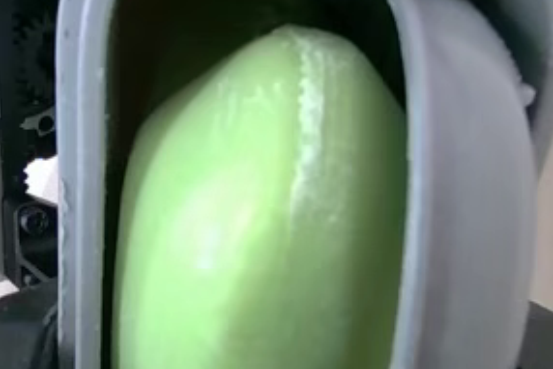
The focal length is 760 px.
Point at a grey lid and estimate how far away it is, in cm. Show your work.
Location: (482, 33)
Endpoints: (60, 208), (532, 208)
Size in the image = 532 − 60 = 472 px
Physical size ≈ 3.8 cm
Distance from the camera = focal length × physical size ÷ size in the image = 760 × 3.8 ÷ 472 = 6.1 cm
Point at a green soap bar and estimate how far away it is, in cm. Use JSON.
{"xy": [258, 261], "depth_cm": 5.4}
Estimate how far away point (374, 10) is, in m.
0.061
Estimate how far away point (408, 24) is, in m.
0.055
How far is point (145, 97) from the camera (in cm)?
6.8
